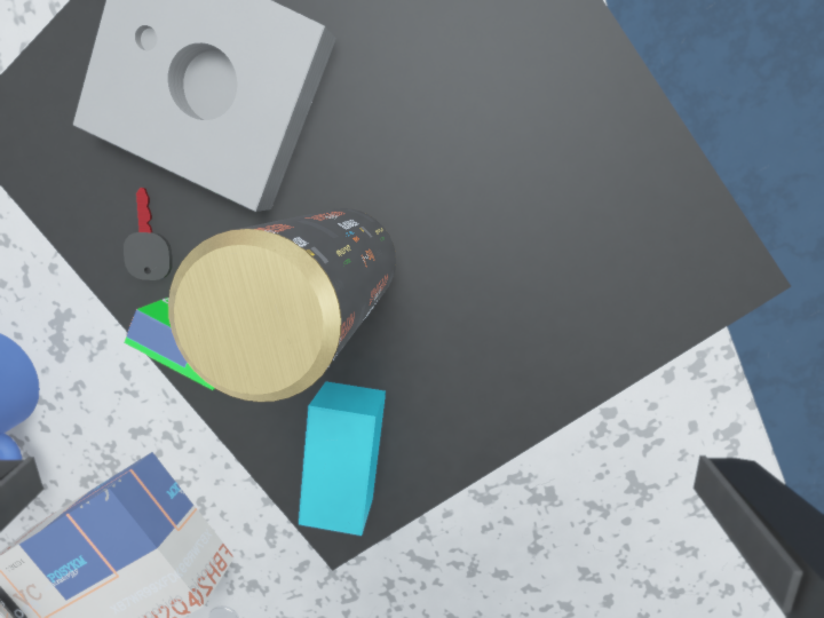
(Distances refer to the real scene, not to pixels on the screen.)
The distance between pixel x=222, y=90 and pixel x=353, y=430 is 181 millimeters.
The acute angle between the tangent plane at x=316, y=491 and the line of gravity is 90°.
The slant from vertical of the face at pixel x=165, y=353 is 90°.
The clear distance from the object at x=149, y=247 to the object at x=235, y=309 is 72 millimeters.
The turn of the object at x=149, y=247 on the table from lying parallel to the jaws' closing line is 87°.
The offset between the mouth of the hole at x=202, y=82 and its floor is 15 millimeters.
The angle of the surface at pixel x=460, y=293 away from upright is 90°.
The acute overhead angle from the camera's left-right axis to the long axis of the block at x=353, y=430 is 83°.
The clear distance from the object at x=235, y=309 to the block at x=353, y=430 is 44 millimeters.
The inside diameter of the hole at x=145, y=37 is 11 millimeters.
